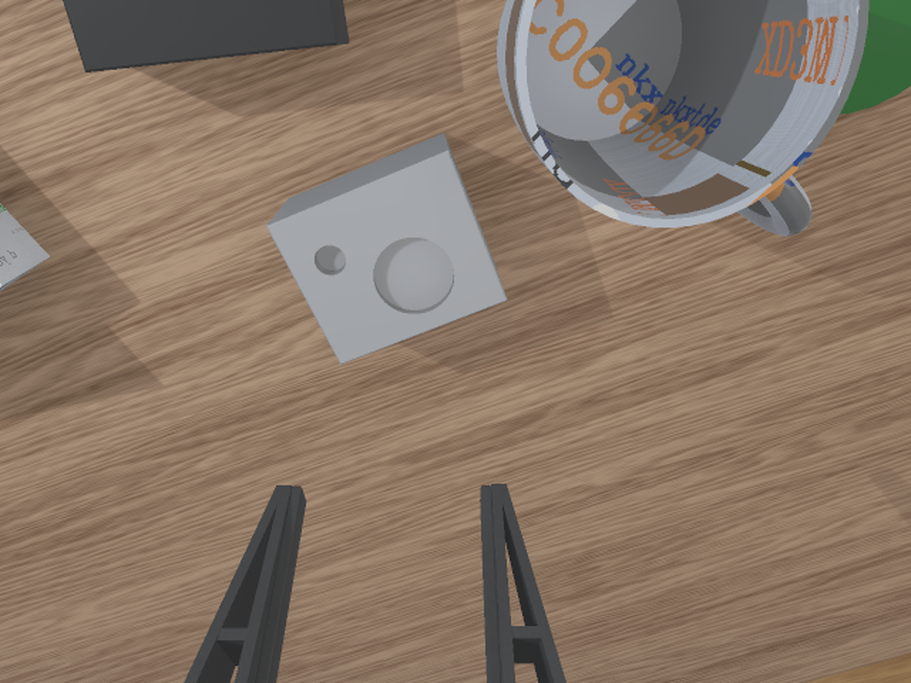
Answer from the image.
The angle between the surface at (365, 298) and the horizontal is 0°.
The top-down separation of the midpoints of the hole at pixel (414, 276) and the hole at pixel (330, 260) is 1in.
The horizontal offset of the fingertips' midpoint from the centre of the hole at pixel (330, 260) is 1in.
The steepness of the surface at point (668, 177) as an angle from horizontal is 87°.
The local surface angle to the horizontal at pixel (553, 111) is 0°.
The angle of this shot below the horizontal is 65°.
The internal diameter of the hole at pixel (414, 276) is 1in.
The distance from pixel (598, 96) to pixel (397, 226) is 4in.
